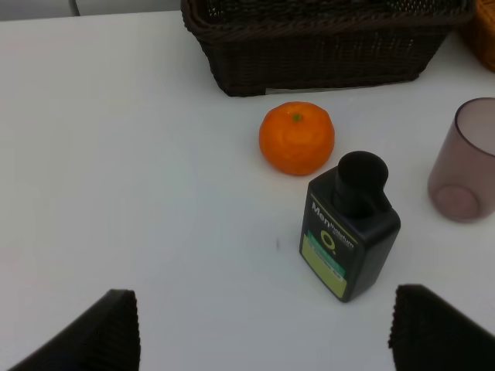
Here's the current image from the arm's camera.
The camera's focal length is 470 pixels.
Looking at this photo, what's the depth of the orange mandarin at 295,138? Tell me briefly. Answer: I'd estimate 0.436 metres.
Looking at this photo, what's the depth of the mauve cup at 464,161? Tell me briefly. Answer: I'd estimate 0.375 metres.
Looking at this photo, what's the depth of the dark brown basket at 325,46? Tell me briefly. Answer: I'd estimate 0.484 metres.
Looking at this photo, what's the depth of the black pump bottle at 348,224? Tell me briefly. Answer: I'd estimate 0.317 metres.
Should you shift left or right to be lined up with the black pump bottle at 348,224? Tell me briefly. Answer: Right for the black pump bottle at 348,224.
